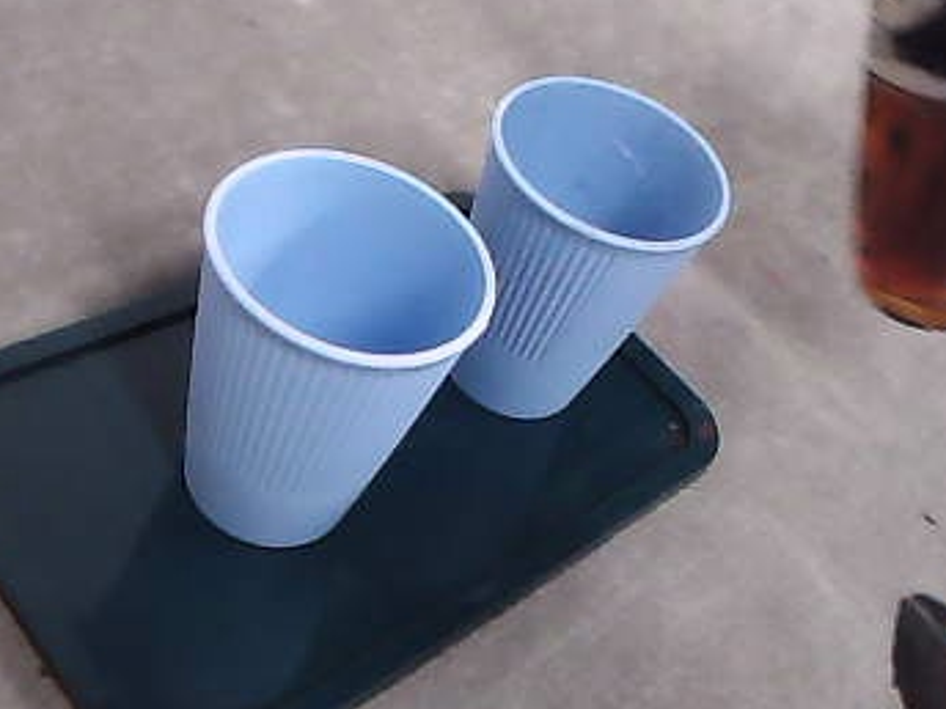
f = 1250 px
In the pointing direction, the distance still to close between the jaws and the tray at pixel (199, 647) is 21.3 centimetres.
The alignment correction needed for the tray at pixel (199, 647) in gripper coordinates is 7.2 centimetres left and 14.6 centimetres down.
